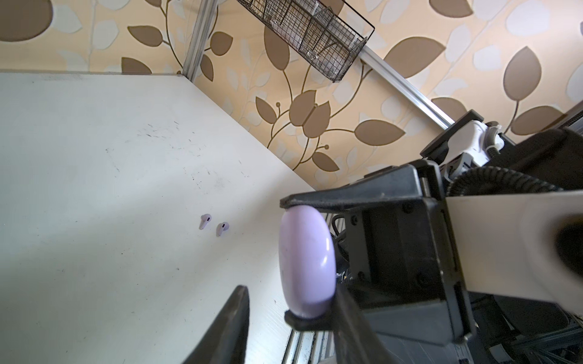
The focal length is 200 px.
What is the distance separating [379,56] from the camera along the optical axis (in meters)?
0.59

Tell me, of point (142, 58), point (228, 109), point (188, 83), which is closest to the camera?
point (142, 58)

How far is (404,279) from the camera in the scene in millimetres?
125

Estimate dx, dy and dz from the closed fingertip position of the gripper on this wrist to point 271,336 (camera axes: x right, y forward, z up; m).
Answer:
(-0.033, 0.251, -0.194)

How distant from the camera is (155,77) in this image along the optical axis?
0.65 meters

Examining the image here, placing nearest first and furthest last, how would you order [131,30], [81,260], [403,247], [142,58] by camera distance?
[403,247]
[81,260]
[131,30]
[142,58]

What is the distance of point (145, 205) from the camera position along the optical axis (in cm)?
36.8

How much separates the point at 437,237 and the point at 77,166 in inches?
19.97

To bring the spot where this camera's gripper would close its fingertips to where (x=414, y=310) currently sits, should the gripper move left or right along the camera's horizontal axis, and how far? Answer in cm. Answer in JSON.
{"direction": "right", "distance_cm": 6.3}

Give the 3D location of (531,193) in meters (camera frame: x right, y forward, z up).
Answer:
(0.149, 0.126, -0.006)

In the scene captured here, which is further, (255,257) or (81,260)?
(255,257)

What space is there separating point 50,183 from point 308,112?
2.091 ft

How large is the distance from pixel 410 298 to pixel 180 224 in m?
0.39

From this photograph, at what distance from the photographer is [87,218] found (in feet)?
1.01

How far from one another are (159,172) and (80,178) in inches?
4.63

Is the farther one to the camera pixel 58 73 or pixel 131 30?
pixel 131 30

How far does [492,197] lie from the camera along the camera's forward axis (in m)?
0.11

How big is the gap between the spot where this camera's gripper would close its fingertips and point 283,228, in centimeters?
3.0

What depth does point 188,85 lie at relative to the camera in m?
0.72

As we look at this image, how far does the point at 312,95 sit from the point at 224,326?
71.3cm

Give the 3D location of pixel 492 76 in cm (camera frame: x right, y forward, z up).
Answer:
(52.6, 53.0, 25.9)

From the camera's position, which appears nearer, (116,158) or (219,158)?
(116,158)

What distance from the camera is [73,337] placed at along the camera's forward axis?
229 millimetres

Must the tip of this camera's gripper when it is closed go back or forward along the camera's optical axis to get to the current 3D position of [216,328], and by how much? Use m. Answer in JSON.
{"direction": "back", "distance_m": 0.026}

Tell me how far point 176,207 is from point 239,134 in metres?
0.37

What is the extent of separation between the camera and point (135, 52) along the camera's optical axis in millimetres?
589

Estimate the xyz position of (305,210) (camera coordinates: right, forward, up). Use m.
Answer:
(0.007, 0.098, -0.013)
